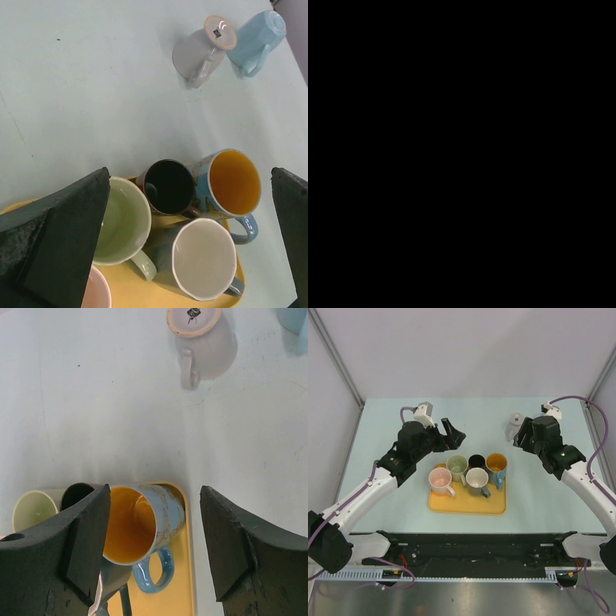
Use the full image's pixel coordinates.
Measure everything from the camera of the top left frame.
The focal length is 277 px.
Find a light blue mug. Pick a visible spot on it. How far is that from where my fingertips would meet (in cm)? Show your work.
Where the fingertips would meet: at (189, 173), depth ≈ 14.9 cm
Light blue mug: at (260, 36), depth ≈ 53.0 cm
Forward = object depth − fingertip depth = 53.0 − 14.9 = 38.1 cm
Right of the fingertips ≈ 13.1 cm
Down from the fingertips ≈ -21.7 cm
Total distance = √(forward² + right² + down²) = √(38.1² + 13.1² + (-21.7)²) = 45.8 cm
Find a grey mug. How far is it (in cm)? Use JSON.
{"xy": [198, 56], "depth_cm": 46.8}
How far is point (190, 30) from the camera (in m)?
0.556
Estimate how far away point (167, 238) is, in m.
0.299
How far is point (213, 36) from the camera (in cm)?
44.7
